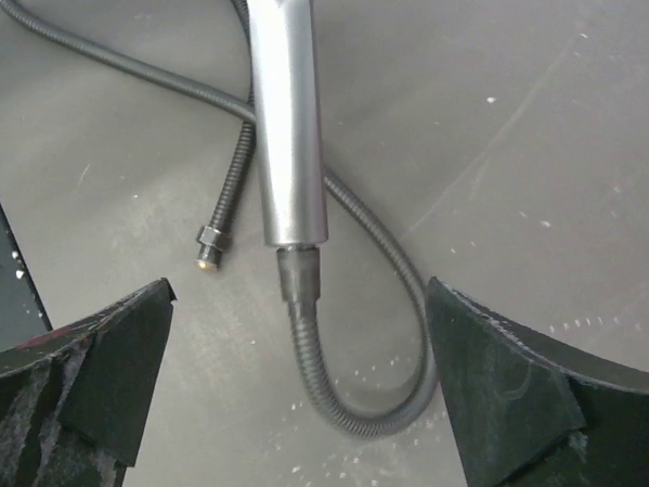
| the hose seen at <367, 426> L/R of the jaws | right |
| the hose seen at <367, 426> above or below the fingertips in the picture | below |
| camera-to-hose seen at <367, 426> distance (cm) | 30 |
